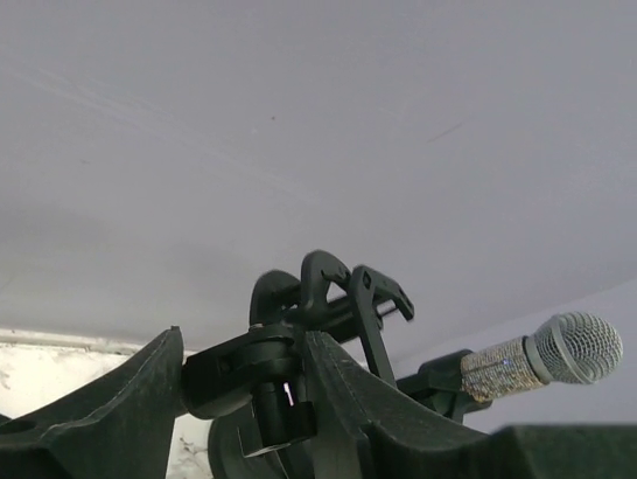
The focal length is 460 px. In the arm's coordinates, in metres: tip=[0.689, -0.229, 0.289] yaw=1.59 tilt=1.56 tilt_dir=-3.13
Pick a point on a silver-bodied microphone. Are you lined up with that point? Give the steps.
Silver-bodied microphone: pixel (544, 352)
Spot straight below the gripper: (247, 343)
Offset right in the picture ≈ 0.246 m
Offset up in the picture ≈ 0.084 m
Picture right, in the arm's axes = (cos(yaw), sin(yaw)) = (cos(1.59), sin(1.59)) = (-0.019, 1.000)
Picture up, in the arm's axes = (-sin(yaw), cos(yaw)) = (-1.000, -0.019)
Move = offset right · picture right + offset up · picture up = 0.246 · (-0.019, 1.000) + 0.084 · (-1.000, -0.019) = (-0.089, 0.244) m
New position = tip + move = (0.689, -0.229) + (-0.089, 0.244) = (0.600, 0.015) m
Distance to move = √((-0.089)² + 0.244²) = 0.260 m
Lined up (within 0.02 m)? 0.260 ≥ 0.02, so no
